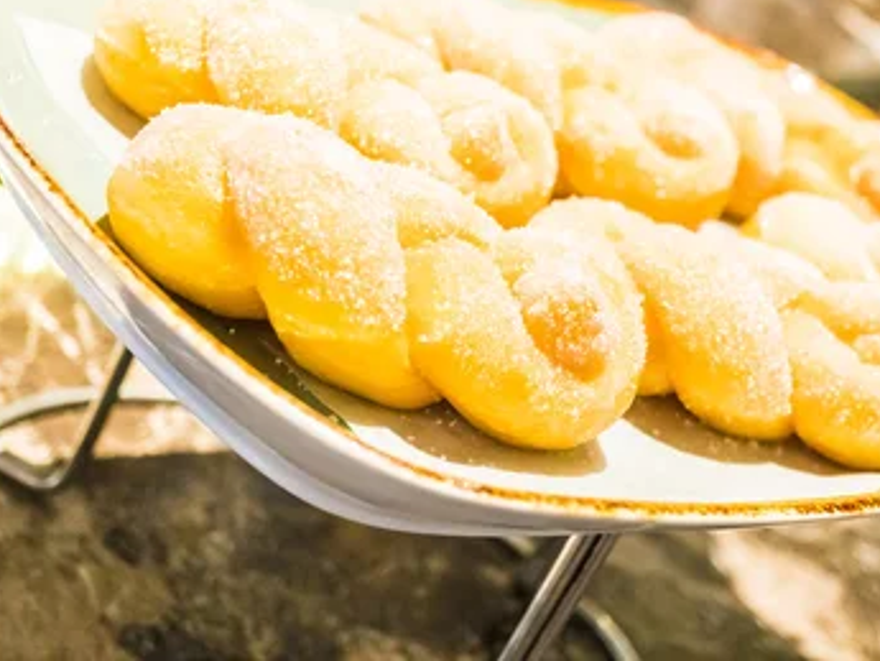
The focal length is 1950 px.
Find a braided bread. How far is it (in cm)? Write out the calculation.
Pixel: (320, 80)
Opposite edges: (105, 8), (554, 162)
Size in pixels = sqrt((554 - 105)**2 + (162 - 8)**2) = 475 px
True size ~ 12.3 cm
Depth = focal length * true size / size in pixels = 1950 * 12.3 / 475 = 50.5 cm
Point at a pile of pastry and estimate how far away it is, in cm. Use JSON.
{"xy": [562, 223], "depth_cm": 52.6}
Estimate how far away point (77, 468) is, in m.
0.584
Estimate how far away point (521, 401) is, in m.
0.460
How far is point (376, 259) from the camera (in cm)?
45.6
